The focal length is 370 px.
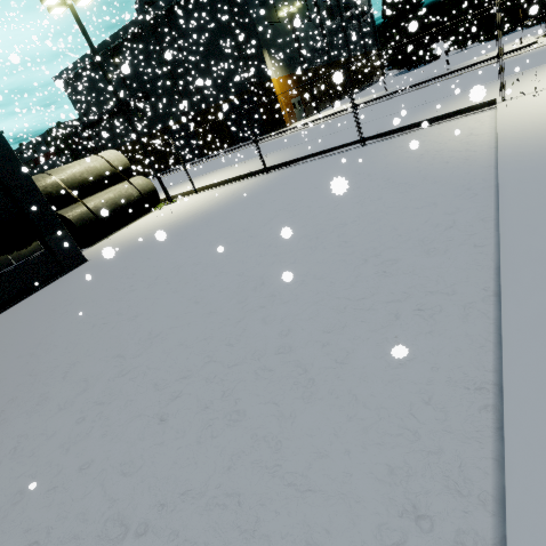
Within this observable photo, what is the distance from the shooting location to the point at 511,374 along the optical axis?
293 cm

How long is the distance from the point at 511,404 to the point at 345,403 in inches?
56.3

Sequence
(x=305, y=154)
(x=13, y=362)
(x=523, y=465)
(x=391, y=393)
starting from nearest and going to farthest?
(x=523, y=465)
(x=391, y=393)
(x=13, y=362)
(x=305, y=154)

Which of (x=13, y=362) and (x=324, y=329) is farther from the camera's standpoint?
(x=13, y=362)

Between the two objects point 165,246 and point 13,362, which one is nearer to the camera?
point 13,362

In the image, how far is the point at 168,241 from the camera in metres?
13.1

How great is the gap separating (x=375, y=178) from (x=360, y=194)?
4.10 feet

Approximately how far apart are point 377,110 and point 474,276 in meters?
26.3

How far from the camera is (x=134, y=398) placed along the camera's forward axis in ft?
16.6

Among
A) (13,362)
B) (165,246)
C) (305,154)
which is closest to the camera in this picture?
(13,362)

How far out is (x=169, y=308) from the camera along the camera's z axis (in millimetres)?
7505

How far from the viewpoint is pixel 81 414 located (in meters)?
5.18

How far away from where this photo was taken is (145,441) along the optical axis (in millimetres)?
4156

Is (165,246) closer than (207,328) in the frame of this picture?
No

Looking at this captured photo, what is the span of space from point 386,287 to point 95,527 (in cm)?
435

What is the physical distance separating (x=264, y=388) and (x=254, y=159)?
2299 cm

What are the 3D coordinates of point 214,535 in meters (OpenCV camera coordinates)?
(-0.47, 2.11, 2.82)

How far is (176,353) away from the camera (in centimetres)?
574

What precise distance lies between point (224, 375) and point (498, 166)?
6.89 meters

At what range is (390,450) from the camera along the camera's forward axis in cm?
289

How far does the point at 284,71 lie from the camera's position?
4405cm

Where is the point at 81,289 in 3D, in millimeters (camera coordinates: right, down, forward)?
(-5857, 554, 11581)

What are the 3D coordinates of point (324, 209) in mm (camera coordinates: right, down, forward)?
(1388, -1636, 9697)
